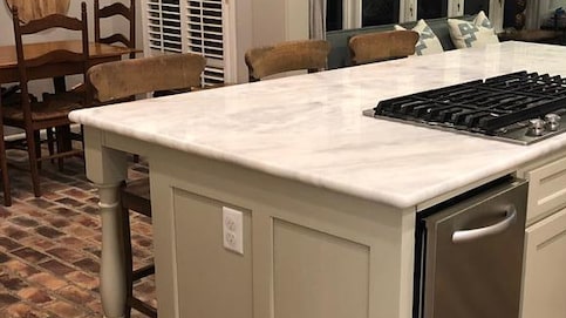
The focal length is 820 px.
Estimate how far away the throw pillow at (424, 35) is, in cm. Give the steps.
Edge pixels: (393, 26), (444, 50)
Actual size ≈ 42.1 cm
Apparent size = √((444 - 393)² + (50 - 26)²) = 56 px
Distance = focal length · actual size / apparent size = 820 · 42.1 / 56 = 616.5 cm
